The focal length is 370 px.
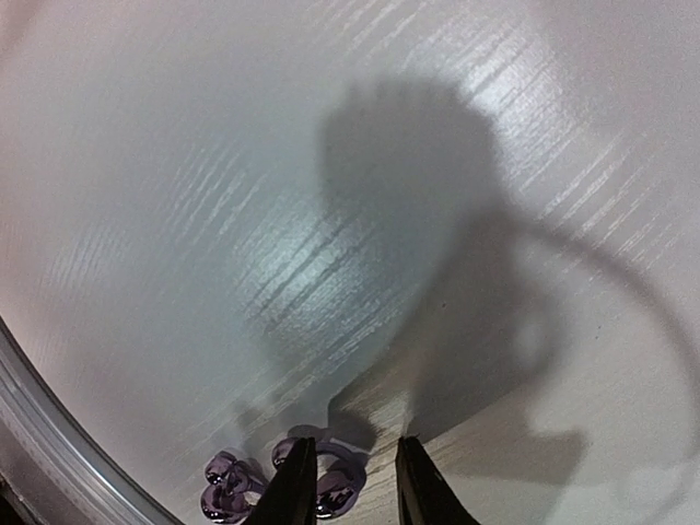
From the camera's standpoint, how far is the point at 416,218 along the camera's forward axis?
0.250 feet

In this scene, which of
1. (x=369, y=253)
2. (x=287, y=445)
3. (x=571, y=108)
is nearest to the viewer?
(x=571, y=108)

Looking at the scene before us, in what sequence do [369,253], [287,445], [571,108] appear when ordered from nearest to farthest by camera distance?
1. [571,108]
2. [369,253]
3. [287,445]

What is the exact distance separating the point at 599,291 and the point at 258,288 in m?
0.081

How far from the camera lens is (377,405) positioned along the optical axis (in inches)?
3.69

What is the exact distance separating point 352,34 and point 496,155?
1.51 inches

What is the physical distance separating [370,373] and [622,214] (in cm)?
7.0

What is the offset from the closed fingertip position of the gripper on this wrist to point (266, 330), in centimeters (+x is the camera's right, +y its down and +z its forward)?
(-2.4, -3.4, 0.2)

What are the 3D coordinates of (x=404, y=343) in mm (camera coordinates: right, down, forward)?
(12, 19, 86)

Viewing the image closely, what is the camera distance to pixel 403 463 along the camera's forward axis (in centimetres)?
8.4

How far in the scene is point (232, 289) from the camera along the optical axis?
9.4 cm

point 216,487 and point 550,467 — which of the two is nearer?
point 550,467

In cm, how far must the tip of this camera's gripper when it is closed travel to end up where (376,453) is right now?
1.0

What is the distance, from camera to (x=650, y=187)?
6.1 cm

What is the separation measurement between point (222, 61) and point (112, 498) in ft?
0.879

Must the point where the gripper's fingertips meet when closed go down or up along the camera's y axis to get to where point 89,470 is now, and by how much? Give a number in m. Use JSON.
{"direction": "down", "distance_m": 0.084}

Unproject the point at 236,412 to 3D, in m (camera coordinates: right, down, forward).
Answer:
(-0.037, 0.049, 0.109)

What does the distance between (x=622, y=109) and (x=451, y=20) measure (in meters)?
0.040

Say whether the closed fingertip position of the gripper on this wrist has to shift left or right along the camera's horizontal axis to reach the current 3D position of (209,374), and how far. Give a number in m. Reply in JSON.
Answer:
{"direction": "left", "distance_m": 0.045}

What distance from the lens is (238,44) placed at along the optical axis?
2.90 inches

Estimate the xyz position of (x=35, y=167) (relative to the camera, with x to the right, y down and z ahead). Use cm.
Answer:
(-12.1, -3.6, 10.4)

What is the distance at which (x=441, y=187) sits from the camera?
0.240 ft

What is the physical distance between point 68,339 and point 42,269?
0.033 metres

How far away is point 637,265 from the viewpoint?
66 millimetres

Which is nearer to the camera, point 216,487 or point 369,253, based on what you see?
point 369,253

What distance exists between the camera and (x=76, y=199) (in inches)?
3.99

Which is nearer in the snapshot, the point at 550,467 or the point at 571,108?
the point at 571,108
